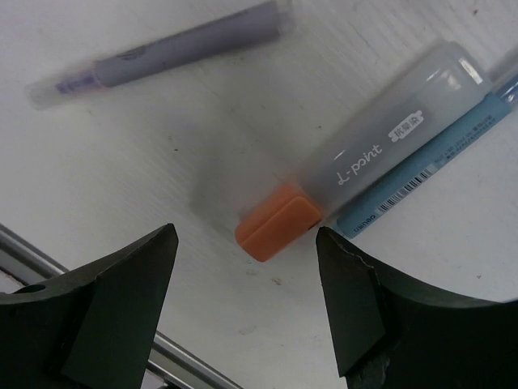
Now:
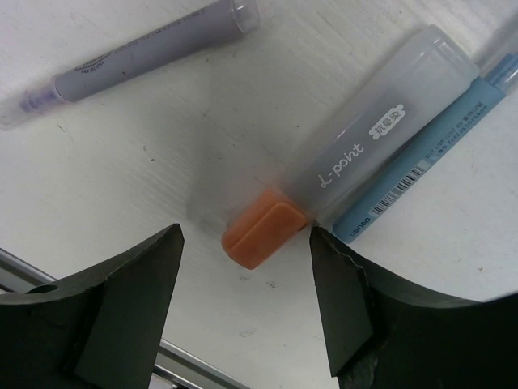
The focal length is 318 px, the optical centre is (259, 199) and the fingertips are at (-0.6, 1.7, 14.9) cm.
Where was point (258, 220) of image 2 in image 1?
[275, 213]
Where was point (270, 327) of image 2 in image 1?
[271, 326]
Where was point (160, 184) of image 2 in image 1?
[180, 173]
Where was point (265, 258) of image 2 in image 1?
[276, 252]
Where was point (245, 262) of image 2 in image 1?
[257, 254]
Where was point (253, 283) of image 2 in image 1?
[258, 279]
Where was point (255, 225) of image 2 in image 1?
[271, 218]
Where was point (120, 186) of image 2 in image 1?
[139, 173]
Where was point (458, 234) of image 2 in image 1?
[459, 240]
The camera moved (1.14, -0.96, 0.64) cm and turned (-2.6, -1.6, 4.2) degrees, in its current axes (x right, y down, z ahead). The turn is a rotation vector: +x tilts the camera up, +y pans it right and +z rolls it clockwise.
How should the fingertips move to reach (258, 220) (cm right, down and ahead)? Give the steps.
Same point in image 1: (275, 213)
Lens distortion: small
Without the rotation = (275, 213) rotated by (2.6, 1.6, -4.2) degrees = (284, 197)
Disparity in x = 284 − 258 = 26 px
Pixels from centre = 284 − 259 = 25 px
Depth = (focal length × move right − pixels from centre × move ahead) / disparity = (318 × 1.14 − 25 × 0.64) / 26 = (362.52 − 16) / 26 = 346.52 / 26 = 13.3 cm
Right of the camera = (x − centre x) × depth / focal length = (258 − 259) × 13.3 / 318 = 0.0 cm
Down from the camera = (y − centre y) × depth / focal length = (220 − 199) × 13.3 / 318 = 0.9 cm
From the fingertips = (right, down, depth) − fingertips = (0.0, 0.9, 13.3) − (-0.6, 1.7, 14.9) = (0.6, -0.8, -1.6) cm
If I closed now, would that point be between the fingertips? maybe
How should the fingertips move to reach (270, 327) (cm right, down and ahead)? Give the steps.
Same point in image 1: (271, 326)
Lens distortion: small
Without the rotation = (271, 326) rotated by (2.6, 1.6, -4.2) degrees = (288, 308)
Disparity in y = 308 − 327 = -19 px
Pixels from centre = 308 − 199 = 109 px
Depth = (focal length × move down − pixels from centre × move ahead) / disparity = (318 × (-0.96) − 109 × 0.64) / (-19) = (-305.28 − 69.76) / (-19) = -375.04 / (-19) = 19.7 cm
Right of the camera = (x − centre x) × depth / focal length = (270 − 259) × 19.7 / 318 = 0.7 cm
Down from the camera = (y − centre y) × depth / focal length = (327 − 199) × 19.7 / 318 = 7.9 cm
From the fingertips = (right, down, depth) − fingertips = (0.7, 7.9, 19.7) − (-0.6, 1.7, 14.9) = (1.3, 6.2, 4.8) cm
If I closed now, would that point be between the fingertips? no
